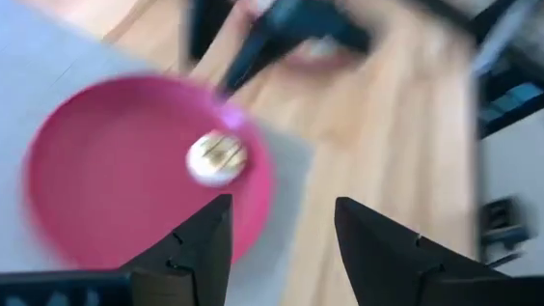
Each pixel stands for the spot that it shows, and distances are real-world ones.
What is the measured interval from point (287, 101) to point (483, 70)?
483mm

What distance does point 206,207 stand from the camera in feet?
0.318

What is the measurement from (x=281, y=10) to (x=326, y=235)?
228 millimetres

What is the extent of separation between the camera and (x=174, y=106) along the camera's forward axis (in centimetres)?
31.3

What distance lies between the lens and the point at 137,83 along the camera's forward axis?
29.6cm

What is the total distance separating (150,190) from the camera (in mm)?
271

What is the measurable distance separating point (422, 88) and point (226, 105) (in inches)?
14.95

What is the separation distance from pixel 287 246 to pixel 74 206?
190 millimetres

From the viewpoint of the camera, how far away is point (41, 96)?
0.273 m

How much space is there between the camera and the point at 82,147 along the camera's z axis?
261 mm

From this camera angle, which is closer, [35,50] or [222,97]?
[222,97]

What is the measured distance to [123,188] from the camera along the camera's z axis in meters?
0.261

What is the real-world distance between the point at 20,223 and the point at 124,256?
8.0cm

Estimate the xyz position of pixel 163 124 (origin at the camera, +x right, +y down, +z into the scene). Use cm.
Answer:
(-10.7, -2.8, 30.4)

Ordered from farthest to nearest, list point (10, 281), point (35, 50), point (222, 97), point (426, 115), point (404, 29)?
1. point (404, 29)
2. point (426, 115)
3. point (35, 50)
4. point (222, 97)
5. point (10, 281)

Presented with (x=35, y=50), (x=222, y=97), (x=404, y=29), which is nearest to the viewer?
(x=222, y=97)

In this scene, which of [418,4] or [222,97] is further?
[418,4]

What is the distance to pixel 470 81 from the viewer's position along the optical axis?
62.0cm

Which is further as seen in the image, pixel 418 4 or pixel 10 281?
pixel 418 4

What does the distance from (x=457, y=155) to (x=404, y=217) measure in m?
0.180

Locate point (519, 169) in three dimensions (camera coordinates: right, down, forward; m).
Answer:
(0.393, 0.026, 0.507)

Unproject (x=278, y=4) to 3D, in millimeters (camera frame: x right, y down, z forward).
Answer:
(4, -93, 196)

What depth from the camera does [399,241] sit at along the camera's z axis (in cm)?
7.2
